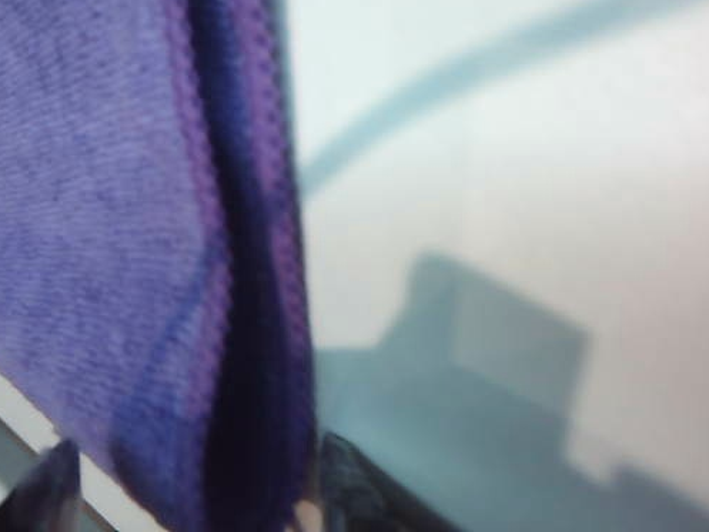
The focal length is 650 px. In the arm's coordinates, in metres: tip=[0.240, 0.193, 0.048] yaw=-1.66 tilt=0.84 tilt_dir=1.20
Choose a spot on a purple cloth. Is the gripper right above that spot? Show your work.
Purple cloth: at (46, 124)
Where the gripper would land: (271, 401)
Offset right in the picture ≈ -0.060 m
Offset up in the picture ≈ 0.035 m
Picture right, in the arm's axes = (cos(yaw), sin(yaw)) = (cos(-1.66), sin(-1.66)) = (-0.089, -0.996)
Picture up, in the arm's axes = (-sin(yaw), cos(yaw)) = (0.996, -0.089)
Move = offset right × picture right + offset up × picture up = -0.060 × (-0.089, -0.996) + 0.035 × (0.996, -0.089) = (0.040, 0.057) m
Target = tip + move = (0.240, 0.193) + (0.040, 0.057) = (0.280, 0.250) m
Length of the move = √(0.040² + 0.057²) = 0.070 m
Lined up (within 0.02 m)? 0.070 ≥ 0.02, so no
